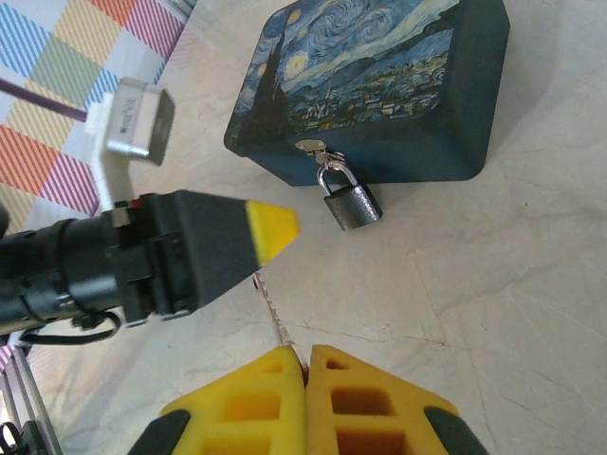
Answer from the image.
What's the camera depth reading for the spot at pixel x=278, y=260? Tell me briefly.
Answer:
Maybe 0.311 metres.
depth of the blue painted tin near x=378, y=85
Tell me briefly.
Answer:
0.199 metres from the camera.
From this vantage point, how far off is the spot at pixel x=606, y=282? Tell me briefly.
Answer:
Its depth is about 0.168 metres.
